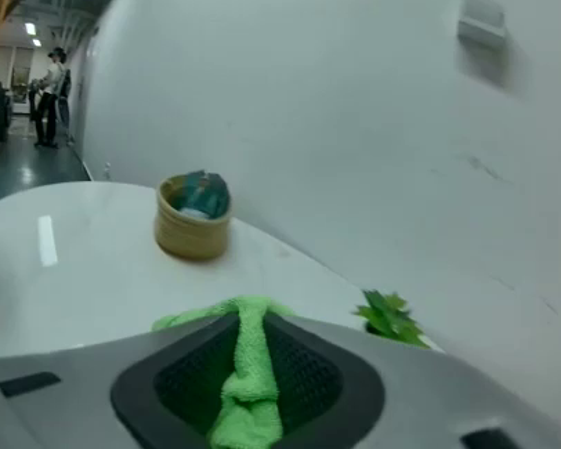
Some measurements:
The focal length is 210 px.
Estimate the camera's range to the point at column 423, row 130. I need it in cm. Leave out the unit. 32.2
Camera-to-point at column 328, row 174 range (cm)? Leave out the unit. 42.9
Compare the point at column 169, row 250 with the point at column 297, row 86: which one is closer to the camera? point at column 169, row 250
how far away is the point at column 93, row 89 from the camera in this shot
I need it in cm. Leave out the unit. 142.3
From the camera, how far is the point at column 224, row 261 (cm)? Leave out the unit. 35.2
